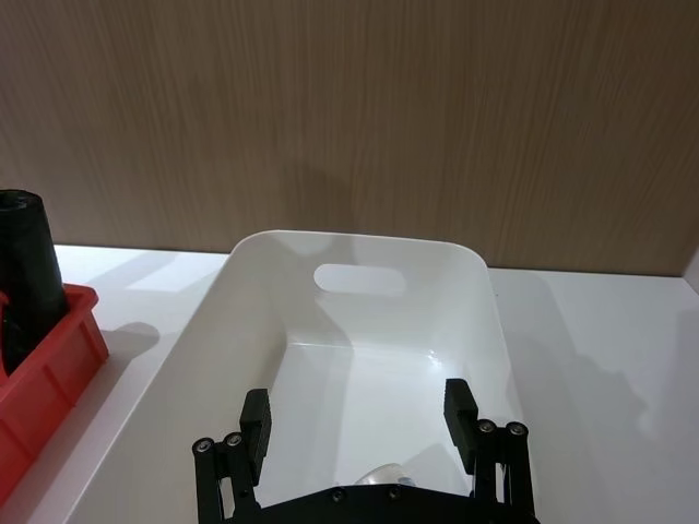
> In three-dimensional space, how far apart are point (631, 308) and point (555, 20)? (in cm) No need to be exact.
30
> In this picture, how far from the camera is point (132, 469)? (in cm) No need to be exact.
21
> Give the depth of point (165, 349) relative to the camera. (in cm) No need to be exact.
41
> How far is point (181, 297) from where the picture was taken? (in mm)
473
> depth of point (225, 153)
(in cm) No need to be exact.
46
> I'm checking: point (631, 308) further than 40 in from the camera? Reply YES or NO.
NO.
